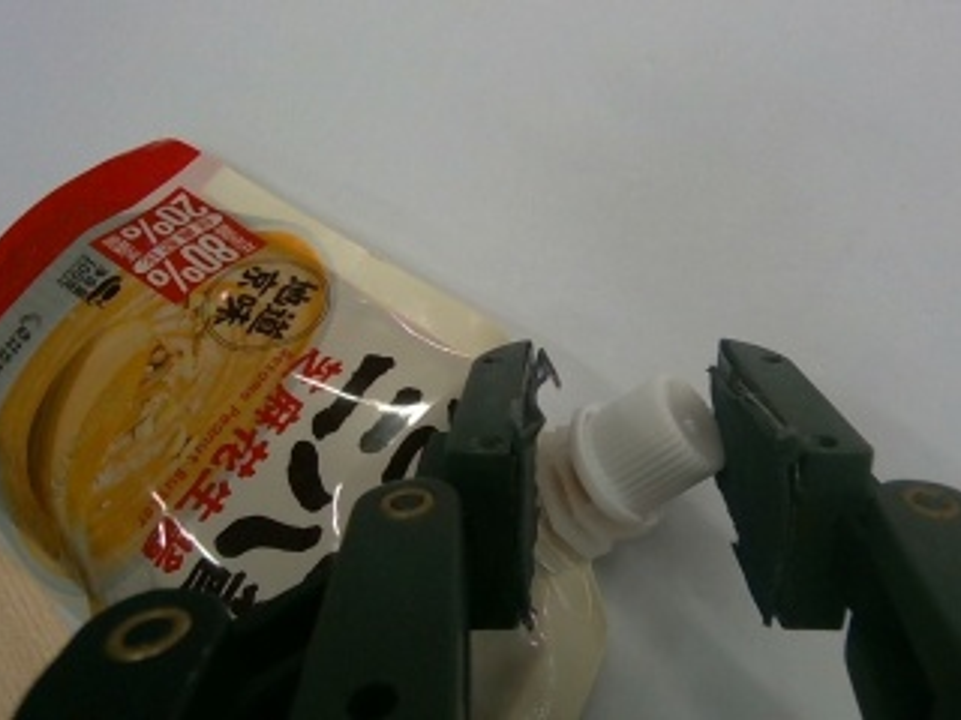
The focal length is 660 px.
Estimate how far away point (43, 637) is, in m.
0.125
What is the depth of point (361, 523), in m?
0.065
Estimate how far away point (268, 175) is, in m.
0.163
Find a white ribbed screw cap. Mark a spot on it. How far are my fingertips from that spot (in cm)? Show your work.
Where the fingertips would meet: pixel (620, 397), depth ≈ 11.2 cm
White ribbed screw cap: pixel (647, 451), depth ≈ 9.1 cm
Forward = object depth - fingertip depth = 9.1 - 11.2 = -2.1 cm
Right of the fingertips ≈ 0.2 cm
Down from the fingertips ≈ 0.6 cm
Total distance = √(forward² + right² + down²) = √((-2.1)² + 0.2² + 0.6²) = 2.2 cm
